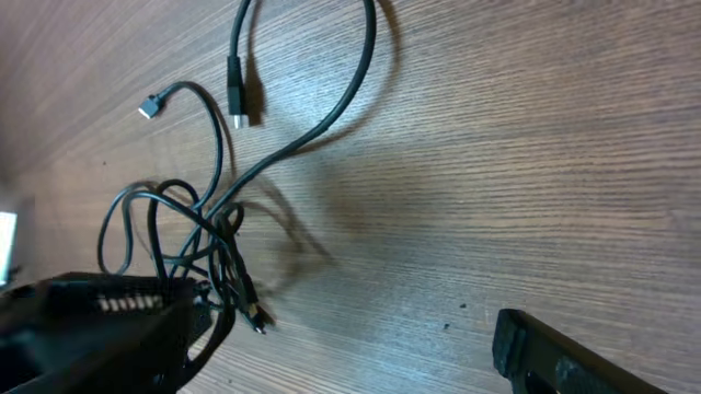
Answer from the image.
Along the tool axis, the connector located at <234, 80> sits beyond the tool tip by 20.0 centimeters.
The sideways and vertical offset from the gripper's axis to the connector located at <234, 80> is 8.4 centimeters to the left and 4.0 centimeters up.
